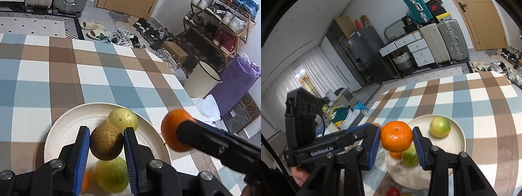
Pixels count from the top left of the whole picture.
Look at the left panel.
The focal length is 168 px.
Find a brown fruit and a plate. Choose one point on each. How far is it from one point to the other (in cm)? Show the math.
Brown fruit: pixel (106, 142), depth ~ 12.4 cm
Plate: pixel (56, 136), depth ~ 22.6 cm
Offset in the image plane ~ 7.6 cm
Depth offset = 22.6 - 12.4 = 10.2 cm
Distance = sqrt(offset in the image plane**2 + depth offset**2) = sqrt(7.6**2 + 10.2**2) = 12.7 cm
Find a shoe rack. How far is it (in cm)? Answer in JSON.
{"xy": [223, 18], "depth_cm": 110.6}
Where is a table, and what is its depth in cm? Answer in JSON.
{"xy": [2, 92], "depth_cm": 25.9}
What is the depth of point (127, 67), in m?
0.45
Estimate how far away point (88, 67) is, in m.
0.39
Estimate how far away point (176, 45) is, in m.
1.55
